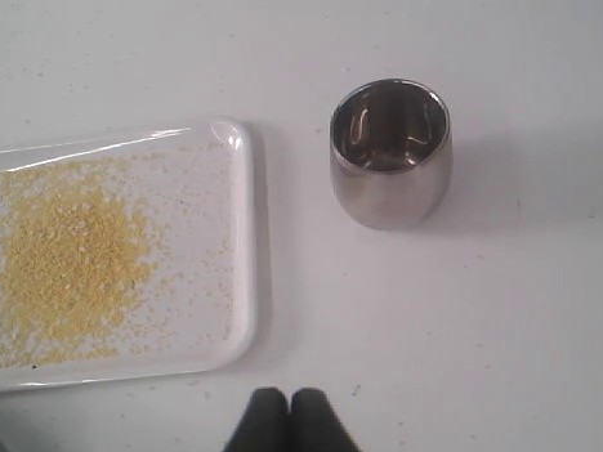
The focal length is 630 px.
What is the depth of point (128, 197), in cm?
47.9
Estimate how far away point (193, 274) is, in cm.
44.0
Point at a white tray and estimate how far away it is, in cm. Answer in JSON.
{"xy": [240, 231], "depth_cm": 44.8}
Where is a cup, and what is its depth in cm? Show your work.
Pixel: (389, 150)
Opposite edges: (387, 79), (395, 229)
Apparent size = √((395 − 387)² + (229 − 79)²) = 150 px
Actual size ≈ 9.3 cm
Depth = focal length × actual size ÷ apparent size = 630 × 9.3 ÷ 150 = 39.1 cm
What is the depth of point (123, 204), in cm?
47.7
